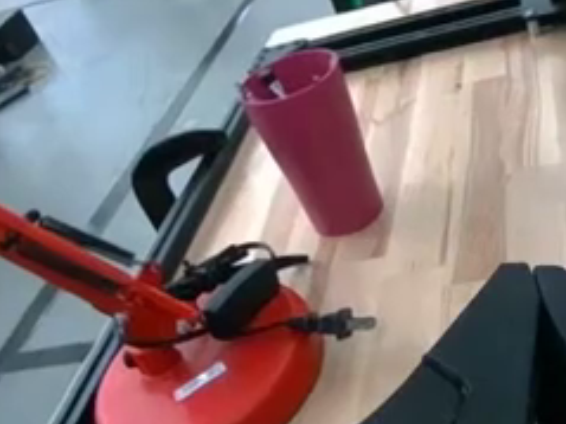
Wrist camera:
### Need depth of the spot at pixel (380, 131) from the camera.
Close to 28.4 in.

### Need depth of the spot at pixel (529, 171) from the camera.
Close to 22.7 in.

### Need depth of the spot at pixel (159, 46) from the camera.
Close to 152.1 in.

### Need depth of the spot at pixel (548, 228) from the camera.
Close to 20.3 in.

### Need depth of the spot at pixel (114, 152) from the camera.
Close to 120.0 in.

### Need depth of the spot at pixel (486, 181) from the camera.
Close to 23.2 in.

